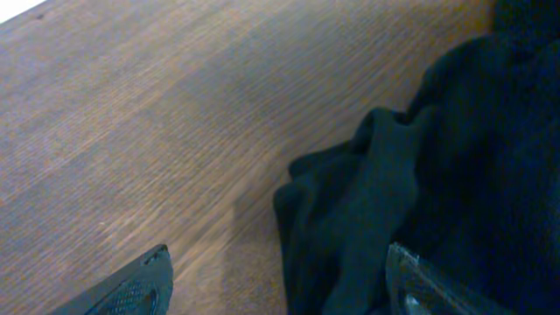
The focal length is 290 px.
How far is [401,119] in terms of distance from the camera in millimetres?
168

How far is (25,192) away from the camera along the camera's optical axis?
164mm

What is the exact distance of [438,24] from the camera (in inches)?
8.39

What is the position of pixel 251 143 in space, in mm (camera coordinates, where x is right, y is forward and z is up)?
(-18, 174, 9)

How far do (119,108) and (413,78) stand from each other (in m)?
0.198

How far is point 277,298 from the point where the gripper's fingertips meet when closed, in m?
0.057

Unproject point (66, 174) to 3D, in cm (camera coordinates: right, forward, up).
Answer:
(-12.8, 16.8, -1.0)

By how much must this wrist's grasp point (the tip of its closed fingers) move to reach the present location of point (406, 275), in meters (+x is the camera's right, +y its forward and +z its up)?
(0.037, -0.015, 0.000)

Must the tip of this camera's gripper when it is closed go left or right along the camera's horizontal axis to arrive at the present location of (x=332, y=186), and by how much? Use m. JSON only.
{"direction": "right", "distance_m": 0.027}

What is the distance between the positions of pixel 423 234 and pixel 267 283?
0.083 meters

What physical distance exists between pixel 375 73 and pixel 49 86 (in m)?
0.226

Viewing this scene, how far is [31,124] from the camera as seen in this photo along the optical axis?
0.183 meters

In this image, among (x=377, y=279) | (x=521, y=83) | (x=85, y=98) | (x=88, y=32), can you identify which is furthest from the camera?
(x=88, y=32)

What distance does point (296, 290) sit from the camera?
0.132m

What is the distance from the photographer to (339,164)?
150mm

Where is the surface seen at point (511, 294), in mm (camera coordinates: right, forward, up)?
(105, 128, -62)

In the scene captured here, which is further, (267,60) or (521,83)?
(267,60)

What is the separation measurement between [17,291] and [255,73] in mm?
179

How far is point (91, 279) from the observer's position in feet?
0.474

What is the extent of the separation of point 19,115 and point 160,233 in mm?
132

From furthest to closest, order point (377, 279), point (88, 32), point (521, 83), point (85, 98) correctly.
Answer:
1. point (88, 32)
2. point (85, 98)
3. point (521, 83)
4. point (377, 279)

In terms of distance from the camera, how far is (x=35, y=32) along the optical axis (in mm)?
216

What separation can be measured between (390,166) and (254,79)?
10.7cm

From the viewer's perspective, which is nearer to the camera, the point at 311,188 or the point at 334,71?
the point at 311,188

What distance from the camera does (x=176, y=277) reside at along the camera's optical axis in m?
0.144

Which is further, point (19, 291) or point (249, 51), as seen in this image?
point (249, 51)

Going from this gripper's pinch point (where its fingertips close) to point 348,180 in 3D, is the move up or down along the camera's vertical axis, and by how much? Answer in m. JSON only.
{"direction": "up", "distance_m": 0.022}
